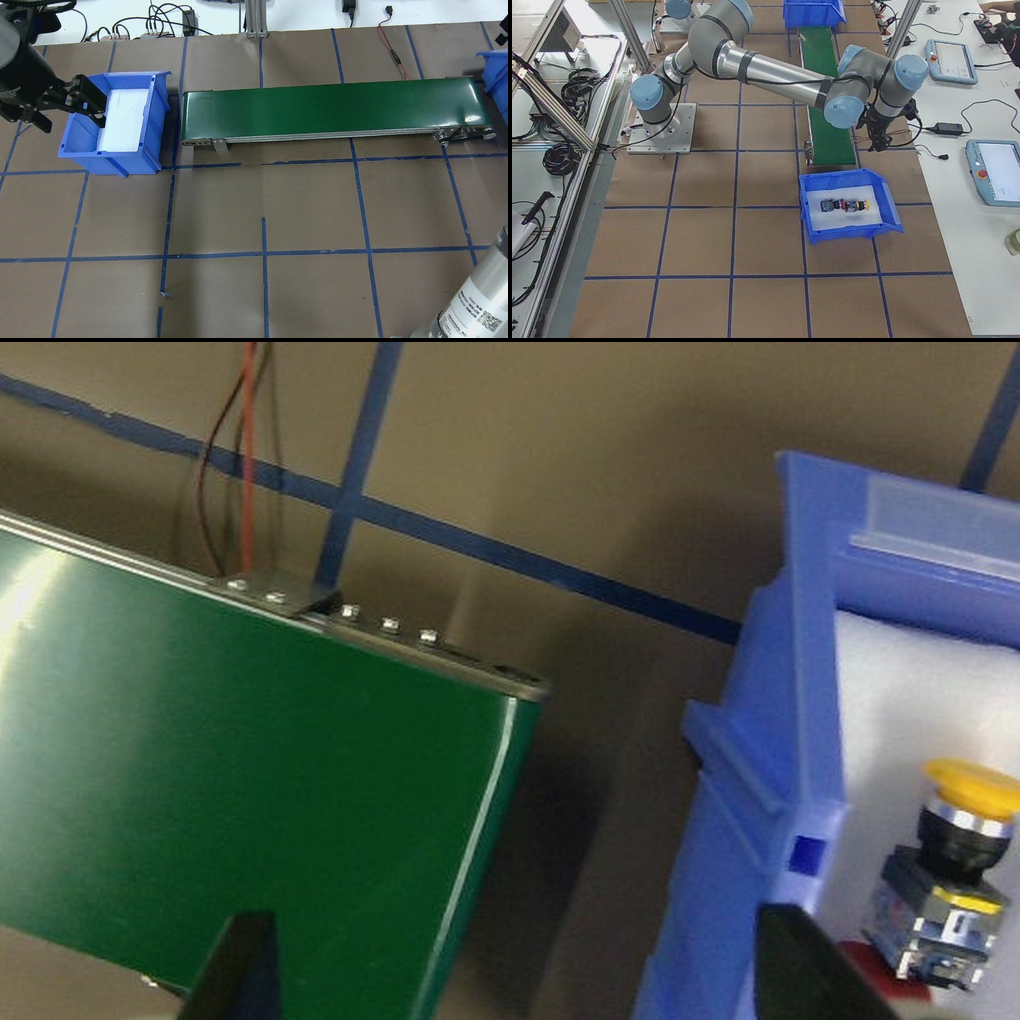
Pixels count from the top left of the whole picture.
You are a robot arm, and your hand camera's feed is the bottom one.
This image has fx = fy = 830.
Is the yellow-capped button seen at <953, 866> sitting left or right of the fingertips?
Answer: It's right for the yellow-capped button seen at <953, 866>.
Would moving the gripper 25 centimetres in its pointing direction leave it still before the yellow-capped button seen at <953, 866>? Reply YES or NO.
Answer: NO.
